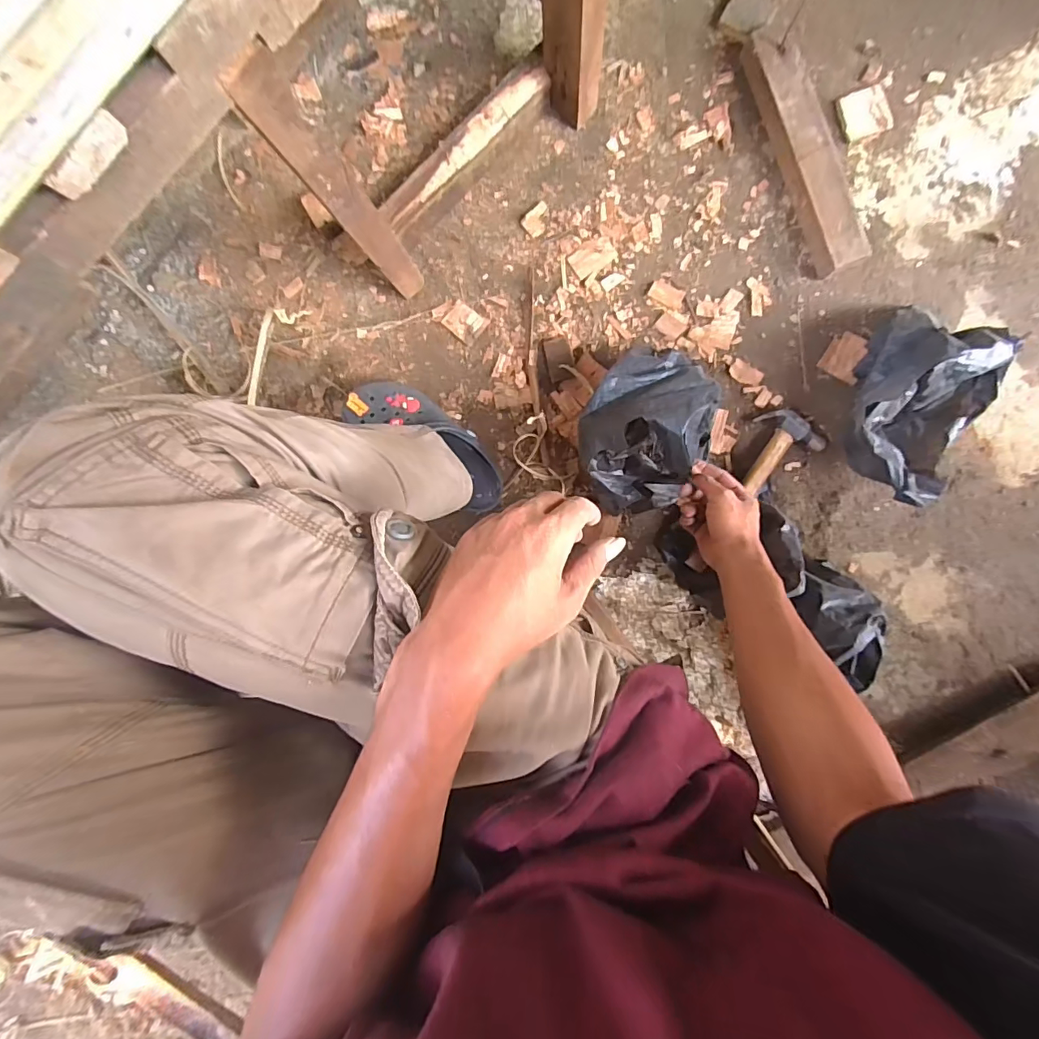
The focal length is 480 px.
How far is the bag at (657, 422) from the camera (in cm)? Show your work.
Edges: (646, 348), (646, 511)
True size ~ 20.7 cm
Size in pixels = 511 - 348 = 163 px
Distance from the camera = focal length * true size / size in pixels = 480 * 20.7 / 163 = 61.0 cm
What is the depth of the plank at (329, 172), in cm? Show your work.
Edges: (243, 58), (407, 299)
True size ~ 30.8 cm
Size in pixels = sqrt((407 - 243)**2 + (299 - 58)**2) = 292 px
Distance from the camera = focal length * true size / size in pixels = 480 * 30.8 / 292 = 50.6 cm
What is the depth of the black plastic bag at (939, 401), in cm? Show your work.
Edges: (984, 327), (898, 502)
True size ~ 24.0 cm
Size in pixels = sqrt((984 - 898)**2 + (502 - 327)**2) = 195 px
Distance from the camera = focal length * true size / size in pixels = 480 * 24.0 / 195 = 59.1 cm
